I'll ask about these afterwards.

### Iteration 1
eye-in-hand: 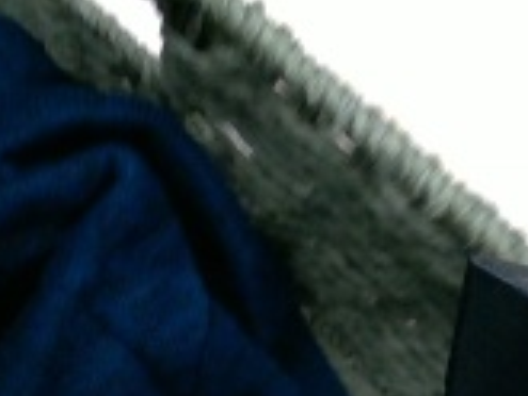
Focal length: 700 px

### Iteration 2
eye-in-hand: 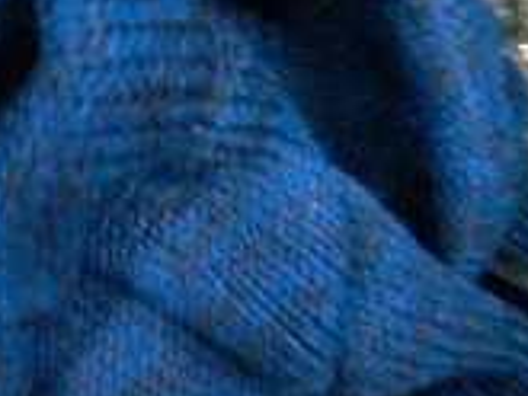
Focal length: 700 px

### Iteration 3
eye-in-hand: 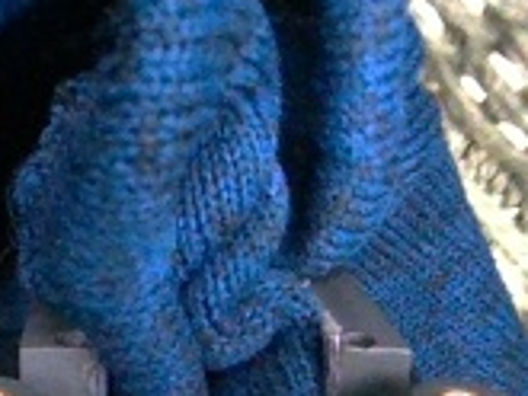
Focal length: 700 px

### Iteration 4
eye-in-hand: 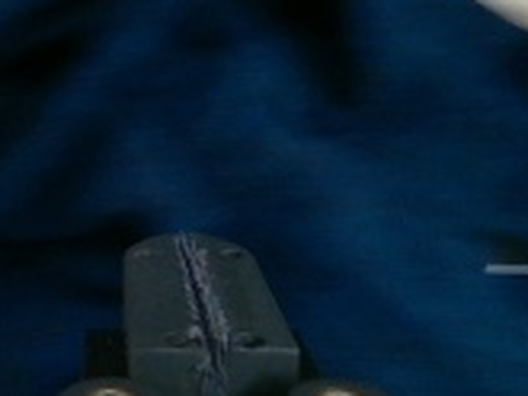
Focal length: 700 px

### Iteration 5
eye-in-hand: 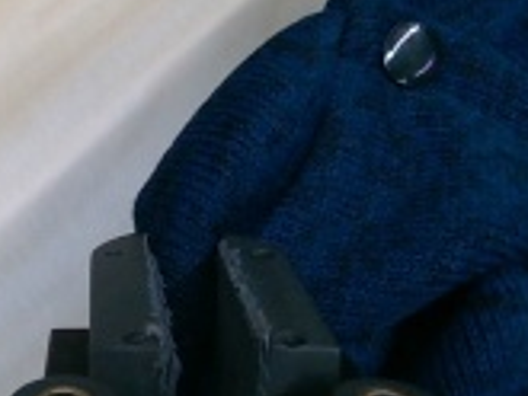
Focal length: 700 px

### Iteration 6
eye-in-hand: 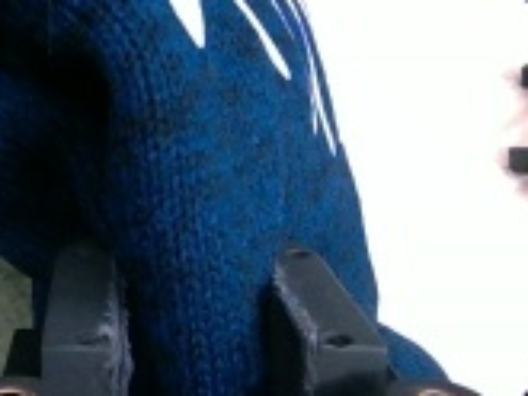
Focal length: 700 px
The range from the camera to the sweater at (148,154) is 85 mm.
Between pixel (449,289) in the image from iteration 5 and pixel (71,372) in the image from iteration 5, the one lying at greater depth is pixel (449,289) in the image from iteration 5.
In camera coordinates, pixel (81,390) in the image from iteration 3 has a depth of 75 mm.
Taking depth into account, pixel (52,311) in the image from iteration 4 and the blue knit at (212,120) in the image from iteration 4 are 68 mm apart.
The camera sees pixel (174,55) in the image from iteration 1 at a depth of 154 mm.
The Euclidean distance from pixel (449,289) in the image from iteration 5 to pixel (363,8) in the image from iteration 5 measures 56 mm.
